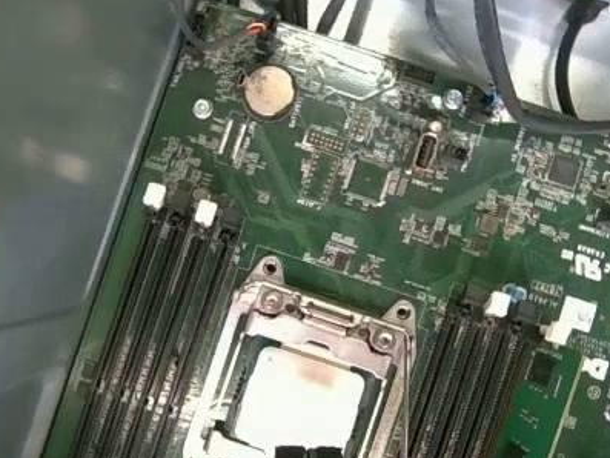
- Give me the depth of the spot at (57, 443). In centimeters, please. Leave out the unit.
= 23.7
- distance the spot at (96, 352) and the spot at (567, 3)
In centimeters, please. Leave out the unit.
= 24.5
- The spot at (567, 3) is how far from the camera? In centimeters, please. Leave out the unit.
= 26.6
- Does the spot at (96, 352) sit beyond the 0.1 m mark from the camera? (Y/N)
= Y
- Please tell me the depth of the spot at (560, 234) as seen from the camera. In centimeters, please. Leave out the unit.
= 24.8
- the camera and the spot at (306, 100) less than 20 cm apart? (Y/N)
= N
